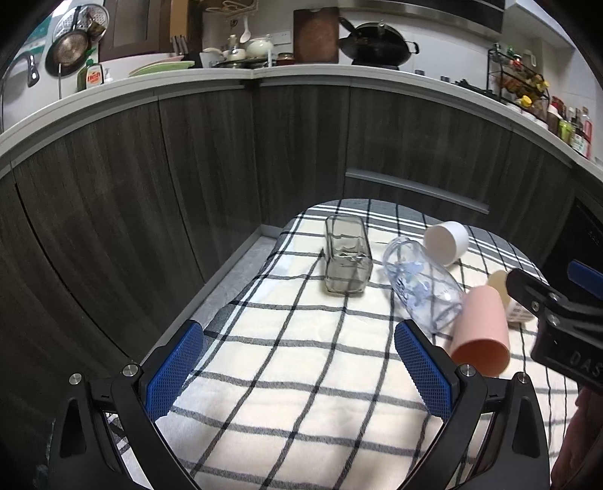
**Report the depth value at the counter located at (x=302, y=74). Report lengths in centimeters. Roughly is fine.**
It's 61 centimeters away.

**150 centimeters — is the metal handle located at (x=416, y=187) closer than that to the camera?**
Yep

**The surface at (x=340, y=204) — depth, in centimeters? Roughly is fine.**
Maybe 48 centimeters.

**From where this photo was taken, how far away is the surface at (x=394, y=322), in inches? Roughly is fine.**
The surface at (x=394, y=322) sits about 10 inches away.

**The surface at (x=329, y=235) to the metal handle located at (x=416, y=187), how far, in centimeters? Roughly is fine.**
I get 62 centimeters.

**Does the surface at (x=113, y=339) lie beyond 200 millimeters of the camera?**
Yep

